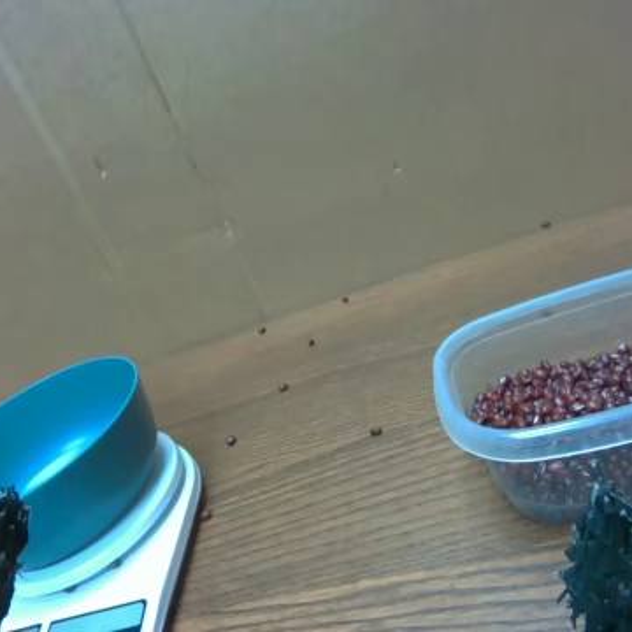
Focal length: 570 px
What is the distance that the fingertips are from the white scale at [104, 590]? -> About 305 millimetres
How far ahead of the fingertips is the blue bowl at [100, 445], measured along the gripper's pointing direction? -> About 202 millimetres
Left or right of the claw is the blue bowl at [100, 445]? -> Left
